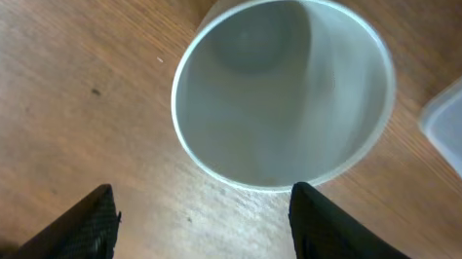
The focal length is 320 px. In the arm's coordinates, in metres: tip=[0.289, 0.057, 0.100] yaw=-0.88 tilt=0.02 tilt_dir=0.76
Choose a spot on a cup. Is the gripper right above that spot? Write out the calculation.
Cup: at (285, 84)
Going straight down, the gripper lands at: (204, 140)
Gap right in the picture ≈ 0.046 m
Gap up in the picture ≈ -0.003 m
Picture right, in the arm's axes = (cos(yaw), sin(yaw)) = (cos(-0.88), sin(-0.88)) = (0.637, -0.771)
Picture up, in the arm's axes = (-sin(yaw), cos(yaw)) = (0.771, 0.637)
Move = gap right × picture right + gap up × picture up = 0.046 × (0.637, -0.771) + (-0.003) × (0.771, 0.637) = (0.027, -0.037) m
Goal = tip + move = (0.289, 0.057) + (0.027, -0.037) = (0.316, 0.020) m
Length of the move = √(0.027² + (-0.037)²) = 0.046 m
Lined up (within 0.02 m)? 0.046 ≥ 0.02, so no
